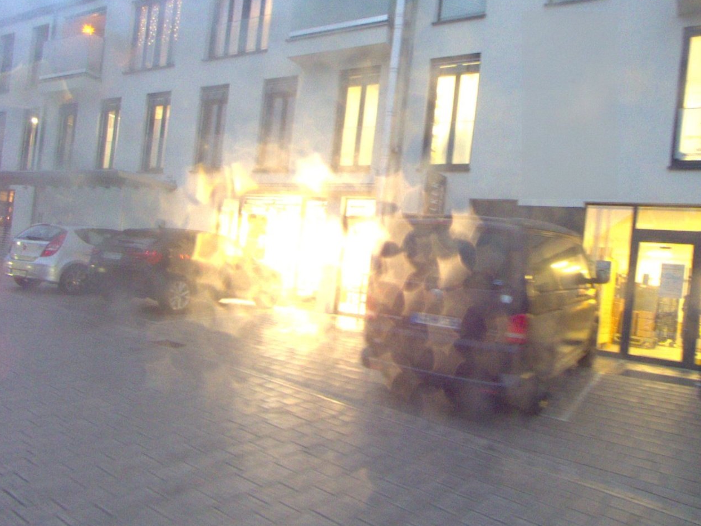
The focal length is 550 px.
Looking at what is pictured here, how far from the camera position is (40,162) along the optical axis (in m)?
21.0

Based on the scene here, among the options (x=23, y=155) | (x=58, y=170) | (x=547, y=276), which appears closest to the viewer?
(x=547, y=276)

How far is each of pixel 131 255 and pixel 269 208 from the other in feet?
17.8

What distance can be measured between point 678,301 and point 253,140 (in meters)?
10.9

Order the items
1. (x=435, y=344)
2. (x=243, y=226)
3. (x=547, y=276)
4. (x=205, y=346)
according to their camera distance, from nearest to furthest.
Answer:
1. (x=547, y=276)
2. (x=435, y=344)
3. (x=205, y=346)
4. (x=243, y=226)

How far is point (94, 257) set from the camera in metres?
9.91

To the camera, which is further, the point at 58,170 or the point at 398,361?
the point at 58,170

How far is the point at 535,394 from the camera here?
17.6 ft

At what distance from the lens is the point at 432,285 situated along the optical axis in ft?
18.0

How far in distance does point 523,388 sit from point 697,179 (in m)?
6.59

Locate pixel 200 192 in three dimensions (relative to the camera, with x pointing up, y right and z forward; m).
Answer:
(1.94, -4.33, 16.17)

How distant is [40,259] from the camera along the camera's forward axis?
11.4 meters

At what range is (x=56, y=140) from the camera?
67.9 feet

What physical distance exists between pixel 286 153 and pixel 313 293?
11.9 ft

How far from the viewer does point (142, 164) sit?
706 inches

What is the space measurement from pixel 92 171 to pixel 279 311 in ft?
34.7

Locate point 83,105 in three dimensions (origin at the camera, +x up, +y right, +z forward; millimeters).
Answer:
(5279, -9338, 19849)

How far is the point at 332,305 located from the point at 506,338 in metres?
8.53

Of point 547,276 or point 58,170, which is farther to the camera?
point 58,170

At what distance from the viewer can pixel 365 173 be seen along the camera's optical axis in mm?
13064

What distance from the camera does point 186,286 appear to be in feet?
34.0

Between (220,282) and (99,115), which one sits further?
(99,115)

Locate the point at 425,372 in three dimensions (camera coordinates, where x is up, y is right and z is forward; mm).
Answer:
(-1031, 730, 5313)
